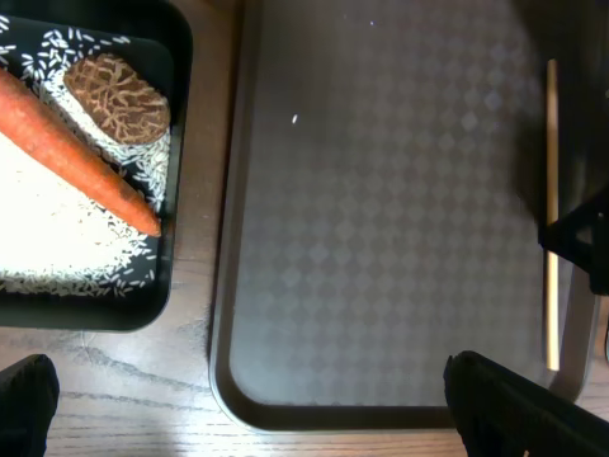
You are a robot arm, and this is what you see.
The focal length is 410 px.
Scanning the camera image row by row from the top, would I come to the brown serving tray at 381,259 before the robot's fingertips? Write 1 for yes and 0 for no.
1.
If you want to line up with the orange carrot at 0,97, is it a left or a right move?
For alignment with the orange carrot at 0,97, the direction of travel is left.
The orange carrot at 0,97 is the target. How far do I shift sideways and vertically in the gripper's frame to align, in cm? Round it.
The in-plane displacement from the gripper axis to the orange carrot at 0,97 amounts to 14 cm to the left and 4 cm up.
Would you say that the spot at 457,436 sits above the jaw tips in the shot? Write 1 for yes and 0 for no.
0.
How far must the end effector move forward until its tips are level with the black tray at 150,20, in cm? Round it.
In the gripper's forward direction, the gap from the tips to the black tray at 150,20 measures 21 cm.
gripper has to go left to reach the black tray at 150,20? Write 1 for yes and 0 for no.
1
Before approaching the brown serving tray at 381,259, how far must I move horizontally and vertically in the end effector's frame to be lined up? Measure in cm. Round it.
To line the gripper up with the brown serving tray at 381,259 in its own frame, it should move 9 cm to the right and 8 cm down.
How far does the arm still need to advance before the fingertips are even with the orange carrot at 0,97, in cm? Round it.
The along-axis distance from the fingertips to the orange carrot at 0,97 works out to 16 cm.
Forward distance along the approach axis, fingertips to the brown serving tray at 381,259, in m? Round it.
Only counting the approach direction, the brown serving tray at 381,259 is forward of the fingertip plane by 0.19 m.
